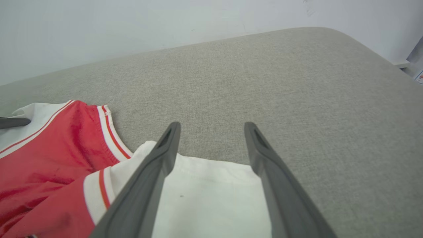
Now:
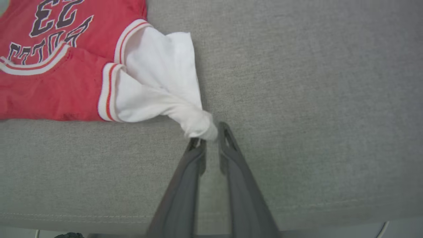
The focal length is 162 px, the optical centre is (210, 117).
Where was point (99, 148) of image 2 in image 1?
out of view
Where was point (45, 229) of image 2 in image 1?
out of view
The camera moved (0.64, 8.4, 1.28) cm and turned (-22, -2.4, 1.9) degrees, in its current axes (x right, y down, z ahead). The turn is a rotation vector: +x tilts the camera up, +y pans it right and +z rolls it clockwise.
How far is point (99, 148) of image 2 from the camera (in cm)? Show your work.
Same point in image 1: out of view, so can't triangulate
Depth by eye ≈ 15.2 cm
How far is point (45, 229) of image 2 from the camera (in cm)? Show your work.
Same point in image 1: out of view, so can't triangulate
Depth by eye ≈ 15.3 cm
